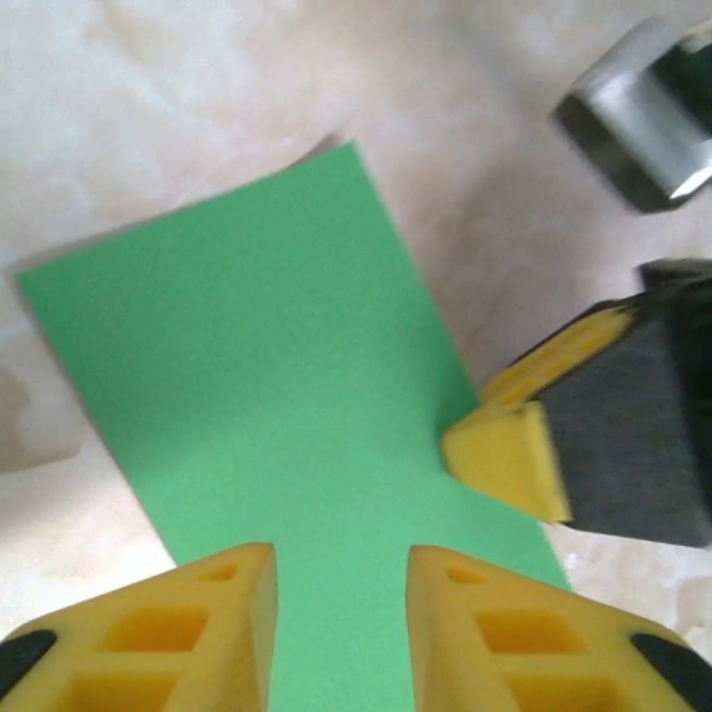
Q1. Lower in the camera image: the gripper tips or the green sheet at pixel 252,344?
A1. The gripper tips

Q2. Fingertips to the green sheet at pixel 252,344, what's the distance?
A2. Roughly 3.0 in

